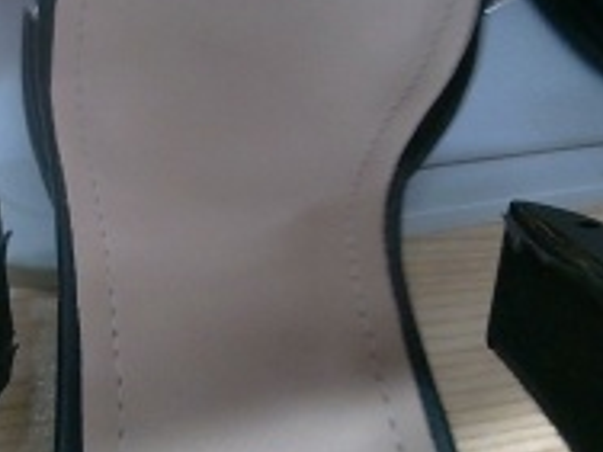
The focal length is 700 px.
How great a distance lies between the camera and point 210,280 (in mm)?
98

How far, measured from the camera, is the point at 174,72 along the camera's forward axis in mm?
116

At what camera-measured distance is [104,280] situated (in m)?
0.094

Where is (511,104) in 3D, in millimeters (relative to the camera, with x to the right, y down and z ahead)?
(45, -27, 162)

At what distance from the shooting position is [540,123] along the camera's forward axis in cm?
16.2

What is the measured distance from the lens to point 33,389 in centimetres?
11.3

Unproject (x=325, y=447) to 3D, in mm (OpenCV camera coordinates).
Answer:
(3, 27, 86)

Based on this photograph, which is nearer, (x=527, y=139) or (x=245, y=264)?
(x=245, y=264)

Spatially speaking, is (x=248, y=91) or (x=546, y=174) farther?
(x=546, y=174)

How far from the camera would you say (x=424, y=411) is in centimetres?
9.3

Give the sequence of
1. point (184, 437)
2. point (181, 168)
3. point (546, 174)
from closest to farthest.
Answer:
point (184, 437) → point (181, 168) → point (546, 174)

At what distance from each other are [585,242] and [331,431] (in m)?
0.041

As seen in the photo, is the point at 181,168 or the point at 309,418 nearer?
the point at 309,418

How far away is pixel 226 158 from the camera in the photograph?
0.112 metres

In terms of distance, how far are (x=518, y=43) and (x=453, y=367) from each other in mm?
77

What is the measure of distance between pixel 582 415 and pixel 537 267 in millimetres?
20

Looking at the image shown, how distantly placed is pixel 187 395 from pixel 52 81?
5.6cm

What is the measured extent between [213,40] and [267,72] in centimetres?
1.1

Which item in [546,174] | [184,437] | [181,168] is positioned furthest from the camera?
[546,174]

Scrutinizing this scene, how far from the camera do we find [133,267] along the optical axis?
9.7cm

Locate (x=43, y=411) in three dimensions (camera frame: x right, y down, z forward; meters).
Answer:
(-0.044, 0.032, 0.113)

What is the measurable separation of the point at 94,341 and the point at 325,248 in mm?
37

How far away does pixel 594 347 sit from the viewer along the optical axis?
3.48 inches
